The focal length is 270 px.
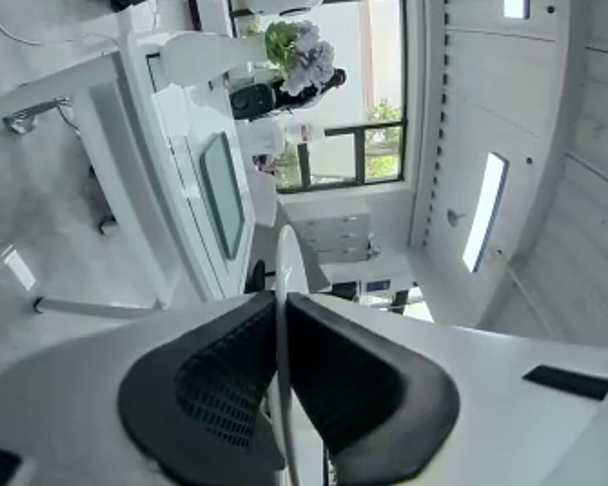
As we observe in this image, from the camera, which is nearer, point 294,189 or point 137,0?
point 137,0

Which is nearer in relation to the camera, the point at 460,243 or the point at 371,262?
the point at 460,243

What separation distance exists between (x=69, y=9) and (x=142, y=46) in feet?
3.98

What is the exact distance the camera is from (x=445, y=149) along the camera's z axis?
3.29 metres

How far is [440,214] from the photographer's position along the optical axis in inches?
151.98

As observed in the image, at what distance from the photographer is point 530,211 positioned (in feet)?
5.97

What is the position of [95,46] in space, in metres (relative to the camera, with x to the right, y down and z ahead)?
(-1.153, -1.004, 0.975)

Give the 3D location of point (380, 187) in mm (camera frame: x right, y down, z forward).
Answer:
(1181, -812, 4110)

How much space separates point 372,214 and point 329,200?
795mm

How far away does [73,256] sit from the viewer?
102.7 cm

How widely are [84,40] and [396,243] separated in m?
4.86

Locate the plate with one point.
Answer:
(284,252)

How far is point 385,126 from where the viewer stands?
357.0 centimetres

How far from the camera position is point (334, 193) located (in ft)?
13.56

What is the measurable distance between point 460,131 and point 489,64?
94.5 cm

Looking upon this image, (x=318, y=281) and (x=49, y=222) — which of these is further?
(x=318, y=281)

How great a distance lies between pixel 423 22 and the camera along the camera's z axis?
2.42 meters

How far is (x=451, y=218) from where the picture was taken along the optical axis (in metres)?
2.78
